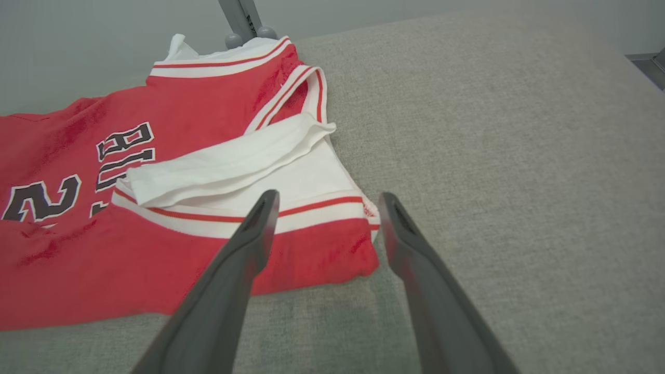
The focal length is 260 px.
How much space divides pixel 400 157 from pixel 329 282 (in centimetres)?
9.6

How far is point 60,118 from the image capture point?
8.78 inches

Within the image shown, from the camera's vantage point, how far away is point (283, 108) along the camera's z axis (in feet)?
0.69

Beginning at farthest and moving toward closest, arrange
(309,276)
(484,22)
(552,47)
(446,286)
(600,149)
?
(484,22) → (552,47) → (600,149) → (309,276) → (446,286)

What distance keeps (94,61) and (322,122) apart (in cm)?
66.9

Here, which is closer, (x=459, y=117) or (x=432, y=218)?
(x=432, y=218)

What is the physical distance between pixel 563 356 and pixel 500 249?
57 millimetres

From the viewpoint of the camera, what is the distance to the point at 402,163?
17.5cm

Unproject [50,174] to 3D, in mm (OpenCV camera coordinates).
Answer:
(-246, -8, 210)

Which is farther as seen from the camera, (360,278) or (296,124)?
(296,124)

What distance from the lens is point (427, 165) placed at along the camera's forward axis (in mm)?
172

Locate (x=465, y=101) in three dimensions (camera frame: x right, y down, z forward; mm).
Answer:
(104, -64, 197)

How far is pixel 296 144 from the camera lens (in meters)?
0.17

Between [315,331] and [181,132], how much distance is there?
7.19 inches

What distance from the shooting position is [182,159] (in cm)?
16.5

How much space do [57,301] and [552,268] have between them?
0.29 meters

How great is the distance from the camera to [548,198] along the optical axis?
0.15 metres

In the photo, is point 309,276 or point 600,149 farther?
point 600,149

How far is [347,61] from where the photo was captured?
9.61 inches

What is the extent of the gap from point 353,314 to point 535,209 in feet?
0.41

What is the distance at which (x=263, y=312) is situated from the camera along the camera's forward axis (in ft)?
0.46

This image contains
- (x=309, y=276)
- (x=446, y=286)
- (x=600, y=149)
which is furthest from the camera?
(x=600, y=149)

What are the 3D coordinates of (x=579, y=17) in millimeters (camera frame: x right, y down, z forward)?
(256, -172, 247)
